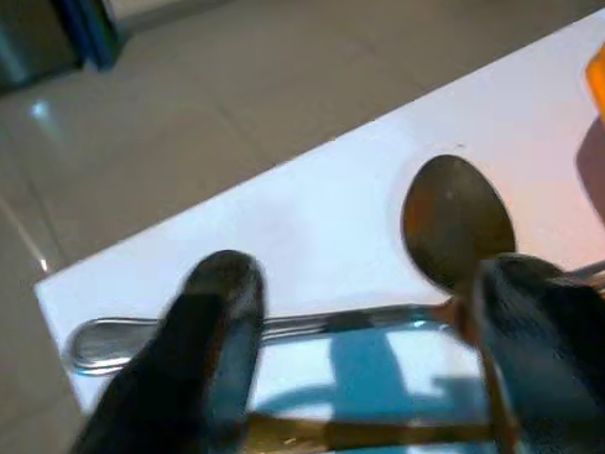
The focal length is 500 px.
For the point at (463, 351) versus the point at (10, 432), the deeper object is the point at (10, 432).
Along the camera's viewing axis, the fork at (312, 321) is 166 millimeters out.
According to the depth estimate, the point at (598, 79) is 150 millimeters from the camera.
